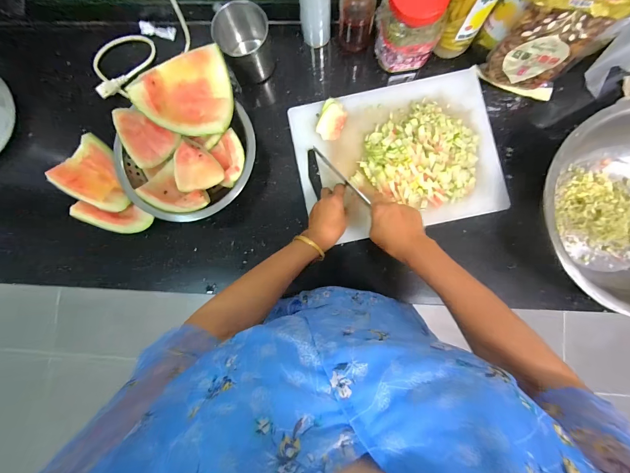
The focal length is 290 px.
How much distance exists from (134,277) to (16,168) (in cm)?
44.5

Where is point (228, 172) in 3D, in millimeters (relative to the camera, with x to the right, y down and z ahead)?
(-165, -121, 550)

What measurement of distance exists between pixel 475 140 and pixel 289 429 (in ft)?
1.959

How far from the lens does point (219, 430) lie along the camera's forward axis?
15.8 cm

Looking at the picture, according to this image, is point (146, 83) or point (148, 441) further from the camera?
point (146, 83)

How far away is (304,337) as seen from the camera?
0.201 m

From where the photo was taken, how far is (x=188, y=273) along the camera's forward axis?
57.9 centimetres

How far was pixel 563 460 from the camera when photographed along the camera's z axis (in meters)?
0.149

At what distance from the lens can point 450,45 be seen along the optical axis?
1.844 ft

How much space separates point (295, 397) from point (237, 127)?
50.6 centimetres

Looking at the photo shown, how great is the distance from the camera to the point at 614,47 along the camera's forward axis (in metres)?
0.525

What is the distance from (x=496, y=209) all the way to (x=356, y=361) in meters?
0.513

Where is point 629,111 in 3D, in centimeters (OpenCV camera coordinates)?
(52.0, -20.6, 47.6)

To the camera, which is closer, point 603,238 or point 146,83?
point 146,83

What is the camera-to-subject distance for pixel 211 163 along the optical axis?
575 millimetres

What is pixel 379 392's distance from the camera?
0.175 metres

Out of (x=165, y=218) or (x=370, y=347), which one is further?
(x=165, y=218)

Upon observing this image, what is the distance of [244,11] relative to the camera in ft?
1.731

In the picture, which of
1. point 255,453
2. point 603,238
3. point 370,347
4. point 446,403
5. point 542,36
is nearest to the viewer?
point 255,453

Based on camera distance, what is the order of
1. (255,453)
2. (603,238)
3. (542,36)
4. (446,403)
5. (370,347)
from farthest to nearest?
(603,238)
(542,36)
(370,347)
(446,403)
(255,453)

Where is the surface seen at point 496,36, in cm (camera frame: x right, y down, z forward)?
(33.6, -37.1, 53.5)

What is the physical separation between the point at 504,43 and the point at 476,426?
62.9 cm

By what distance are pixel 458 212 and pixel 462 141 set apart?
13.9 centimetres
